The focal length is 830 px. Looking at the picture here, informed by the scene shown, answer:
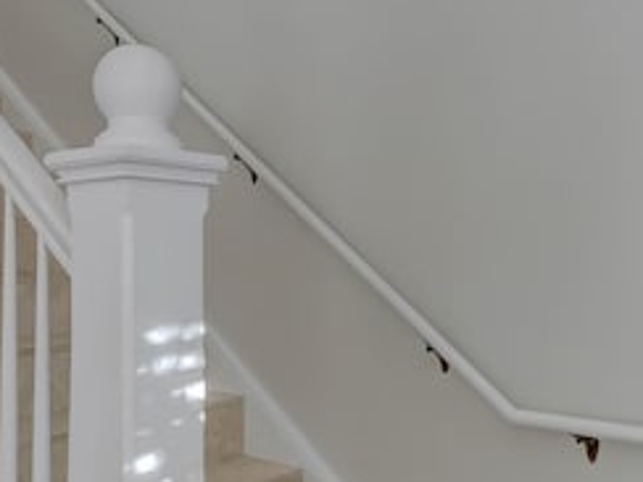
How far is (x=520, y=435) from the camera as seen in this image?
187 centimetres

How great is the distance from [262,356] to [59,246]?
4.18ft

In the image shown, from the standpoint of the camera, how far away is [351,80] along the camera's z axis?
2.20 metres

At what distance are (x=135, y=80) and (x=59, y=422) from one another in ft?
3.67

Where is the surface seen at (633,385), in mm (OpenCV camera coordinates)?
(667, 309, 1691)

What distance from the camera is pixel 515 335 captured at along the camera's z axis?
188cm

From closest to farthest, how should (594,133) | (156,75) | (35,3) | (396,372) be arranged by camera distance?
(156,75) → (594,133) → (396,372) → (35,3)

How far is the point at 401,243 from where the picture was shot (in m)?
2.10

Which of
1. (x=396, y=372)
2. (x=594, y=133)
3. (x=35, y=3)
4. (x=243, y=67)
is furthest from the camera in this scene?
(x=35, y=3)

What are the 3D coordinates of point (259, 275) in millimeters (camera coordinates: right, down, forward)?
(-170, 102, 2435)

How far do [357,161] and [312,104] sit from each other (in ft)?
0.76

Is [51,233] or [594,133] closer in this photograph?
[51,233]

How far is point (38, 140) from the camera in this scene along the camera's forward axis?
3155 mm

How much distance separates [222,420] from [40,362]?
3.84 feet

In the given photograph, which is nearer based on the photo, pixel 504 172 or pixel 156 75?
pixel 156 75

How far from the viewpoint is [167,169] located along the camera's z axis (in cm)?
112

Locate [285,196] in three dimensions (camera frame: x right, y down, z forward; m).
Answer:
(-0.09, -0.12, 2.28)

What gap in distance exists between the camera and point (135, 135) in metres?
1.12

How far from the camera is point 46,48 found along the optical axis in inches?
125

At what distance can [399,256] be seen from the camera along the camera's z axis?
6.89 ft

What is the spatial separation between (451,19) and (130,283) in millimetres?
1217

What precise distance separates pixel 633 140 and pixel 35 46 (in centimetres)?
233
